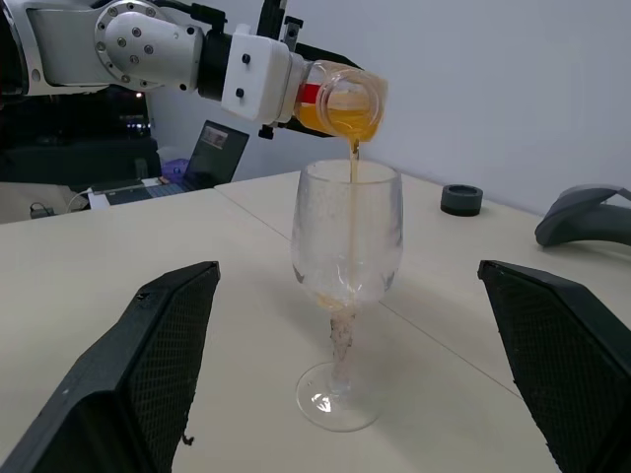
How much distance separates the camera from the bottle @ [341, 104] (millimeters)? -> 234
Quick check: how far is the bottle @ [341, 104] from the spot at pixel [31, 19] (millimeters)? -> 198
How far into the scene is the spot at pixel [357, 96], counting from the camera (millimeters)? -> 232
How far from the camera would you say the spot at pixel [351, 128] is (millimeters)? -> 238
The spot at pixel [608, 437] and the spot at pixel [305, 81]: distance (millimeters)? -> 230
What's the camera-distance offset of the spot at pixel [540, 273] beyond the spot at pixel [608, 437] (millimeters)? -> 21
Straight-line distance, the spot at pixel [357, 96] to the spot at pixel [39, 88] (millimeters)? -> 207
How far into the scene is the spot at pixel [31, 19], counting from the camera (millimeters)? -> 240
